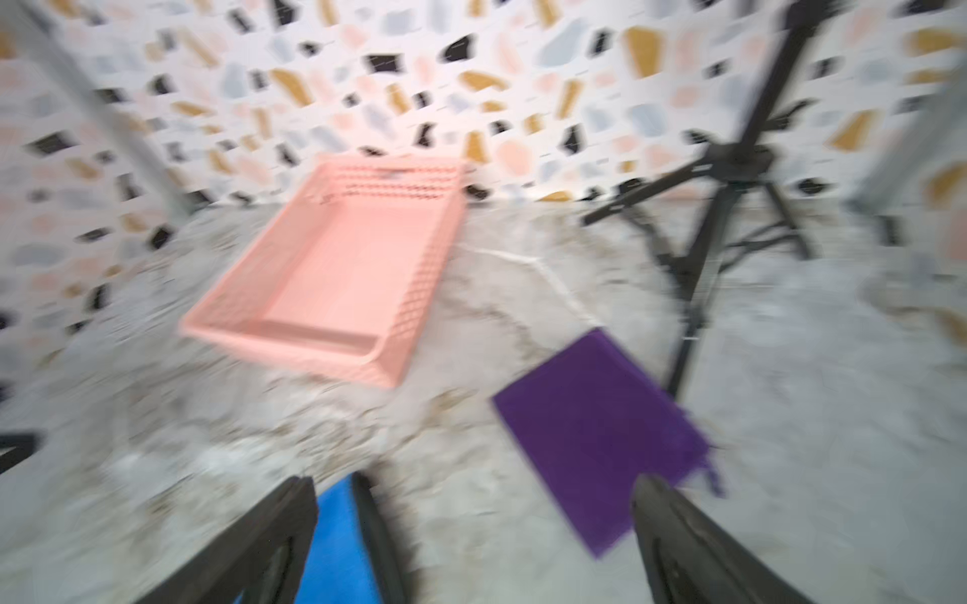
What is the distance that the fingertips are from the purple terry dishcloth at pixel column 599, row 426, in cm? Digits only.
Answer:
27.1
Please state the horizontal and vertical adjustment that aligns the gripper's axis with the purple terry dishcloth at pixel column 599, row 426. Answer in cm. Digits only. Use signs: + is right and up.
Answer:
(11.8, -16.2)
